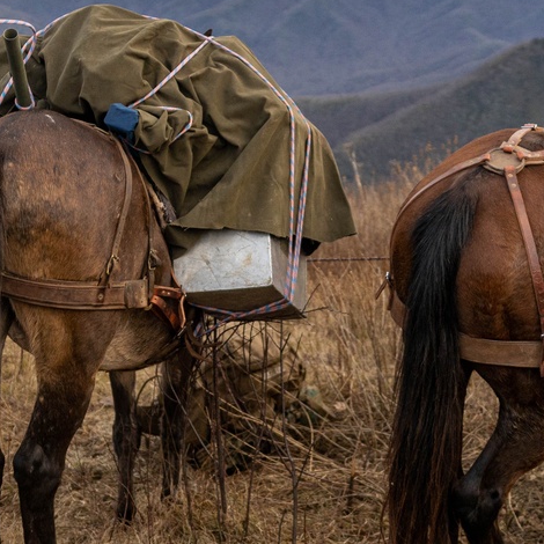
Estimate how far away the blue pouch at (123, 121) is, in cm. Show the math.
Opposite edges: (106, 113), (136, 129)
Real span ≈ 11.7 cm
Span in the image = √((136 − 106)² + (129 − 113)²) = 34 px
Focal length ≈ 900 px
Depth = focal length × real span ÷ span in the image = 900 × 11.7 ÷ 34 = 309.7 cm
